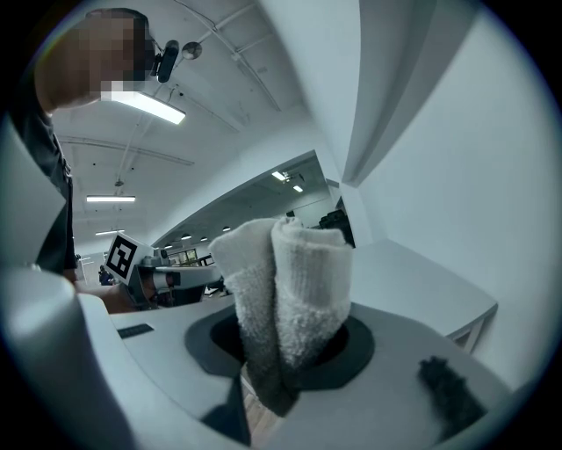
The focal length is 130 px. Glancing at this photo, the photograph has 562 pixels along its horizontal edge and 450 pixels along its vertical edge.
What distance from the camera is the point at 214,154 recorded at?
2.567 meters

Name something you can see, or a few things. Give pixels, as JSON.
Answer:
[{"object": "folded fluffy white cloth", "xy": [291, 282]}]

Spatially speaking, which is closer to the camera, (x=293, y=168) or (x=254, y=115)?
(x=254, y=115)

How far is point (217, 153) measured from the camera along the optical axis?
253.8 cm

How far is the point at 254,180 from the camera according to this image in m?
2.380

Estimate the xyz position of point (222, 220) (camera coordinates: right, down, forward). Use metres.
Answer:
(-2.643, -0.292, 5.538)

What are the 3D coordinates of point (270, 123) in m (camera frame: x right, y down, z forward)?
(-0.230, -1.891, 2.060)

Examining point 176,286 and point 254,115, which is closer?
point 176,286

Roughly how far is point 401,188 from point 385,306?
61.5 centimetres

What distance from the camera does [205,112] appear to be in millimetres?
1692

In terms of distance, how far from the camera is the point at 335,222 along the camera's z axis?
8.014 ft

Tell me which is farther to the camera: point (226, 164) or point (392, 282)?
point (226, 164)

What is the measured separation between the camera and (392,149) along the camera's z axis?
1.670ft

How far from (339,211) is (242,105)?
8.756 feet

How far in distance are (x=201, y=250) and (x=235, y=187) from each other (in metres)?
4.551

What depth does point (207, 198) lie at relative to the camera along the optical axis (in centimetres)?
273.4

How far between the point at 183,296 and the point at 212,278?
2.26 inches

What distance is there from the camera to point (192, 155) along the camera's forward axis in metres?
2.598
